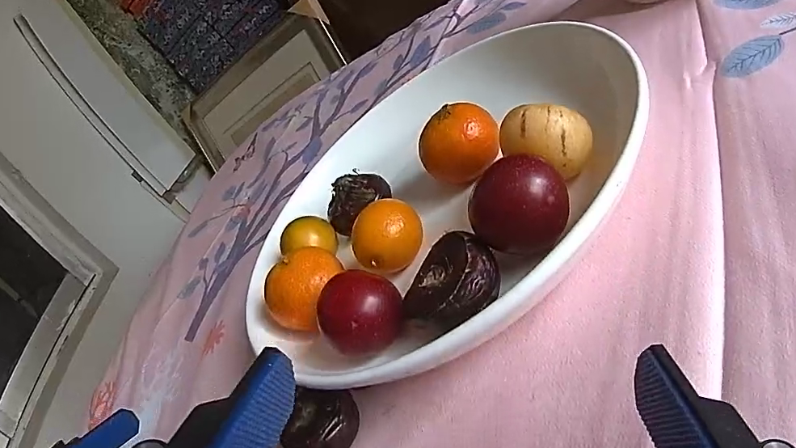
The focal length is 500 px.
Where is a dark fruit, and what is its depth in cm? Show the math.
Pixel: (519, 206)
Opposite edges: (469, 203), (568, 203)
Apparent size = 568 - 469 = 99 px
Actual size ≈ 3.9 cm
Distance from the camera = focal length * actual size / apparent size = 500 * 3.9 / 99 = 19.7 cm
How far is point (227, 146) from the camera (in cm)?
146.0
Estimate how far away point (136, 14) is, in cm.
133.9
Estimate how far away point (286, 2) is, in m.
1.287
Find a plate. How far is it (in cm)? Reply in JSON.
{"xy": [582, 68], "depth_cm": 26.5}
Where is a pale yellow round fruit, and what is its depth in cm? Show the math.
Pixel: (554, 133)
Opposite edges: (504, 118), (591, 153)
Apparent size = sqrt((591 - 504)^2 + (153 - 118)^2) = 94 px
Actual size ≈ 4.1 cm
Distance from the camera = focal length * actual size / apparent size = 500 * 4.1 / 94 = 21.8 cm
